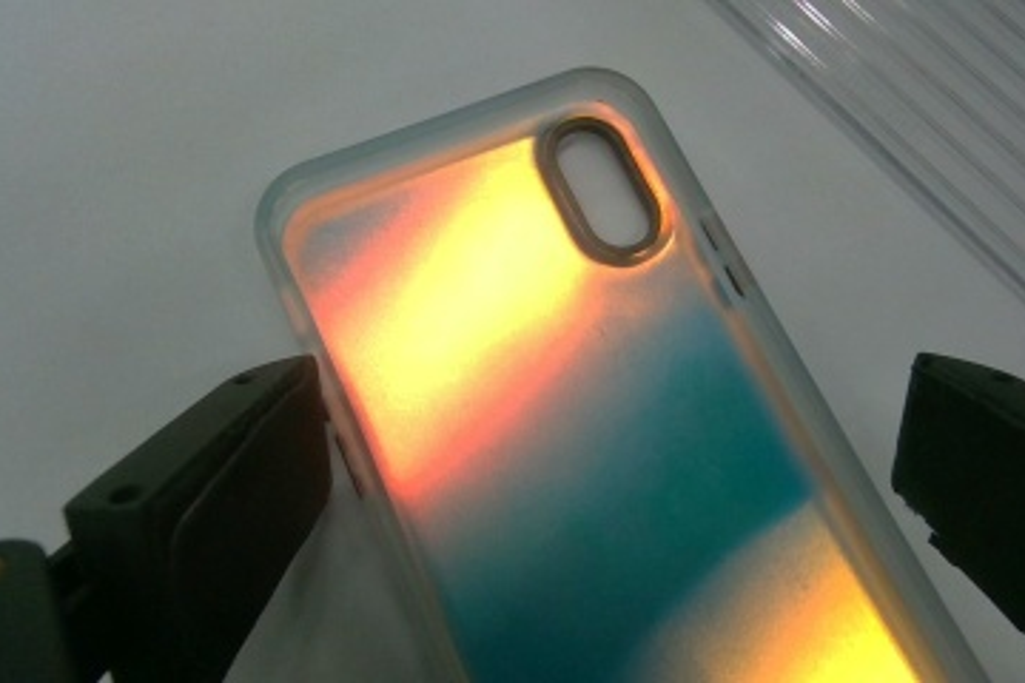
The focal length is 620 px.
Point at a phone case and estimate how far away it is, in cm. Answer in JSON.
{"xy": [587, 428], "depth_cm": 10.8}
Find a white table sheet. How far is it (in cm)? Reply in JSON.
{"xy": [101, 186], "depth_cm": 10.8}
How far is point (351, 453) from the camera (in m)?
0.10
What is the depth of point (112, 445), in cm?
9.6
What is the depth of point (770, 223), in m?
0.12
